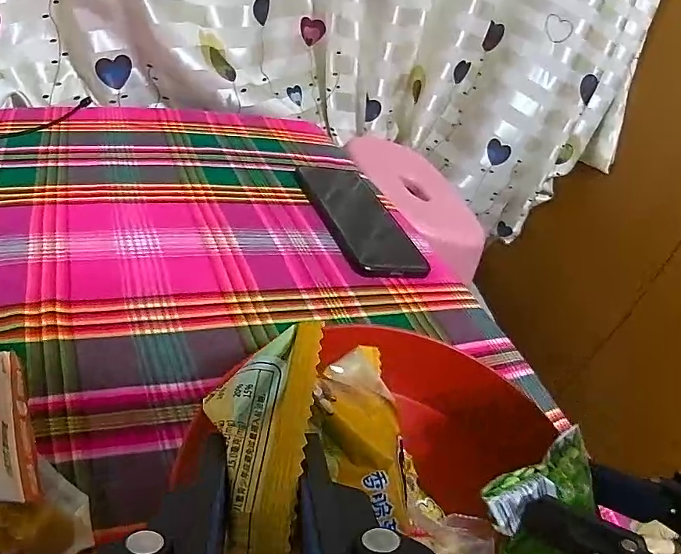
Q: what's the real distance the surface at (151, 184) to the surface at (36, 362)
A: 20.9 centimeters
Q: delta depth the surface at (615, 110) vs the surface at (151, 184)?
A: 43.8 centimeters
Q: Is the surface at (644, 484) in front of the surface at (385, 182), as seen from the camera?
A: Yes
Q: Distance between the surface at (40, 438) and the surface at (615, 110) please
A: 104.0 centimeters
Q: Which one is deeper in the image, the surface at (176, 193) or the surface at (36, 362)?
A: The surface at (176, 193)
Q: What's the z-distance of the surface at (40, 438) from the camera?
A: 18.3 centimeters
